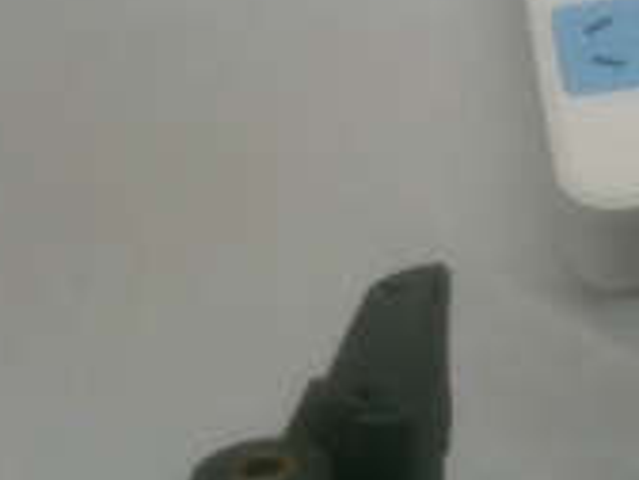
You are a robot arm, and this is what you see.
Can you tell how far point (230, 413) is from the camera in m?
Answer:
0.181
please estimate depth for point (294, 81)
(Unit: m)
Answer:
0.252
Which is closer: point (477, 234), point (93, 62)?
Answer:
point (477, 234)
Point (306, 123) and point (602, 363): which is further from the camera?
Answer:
point (306, 123)
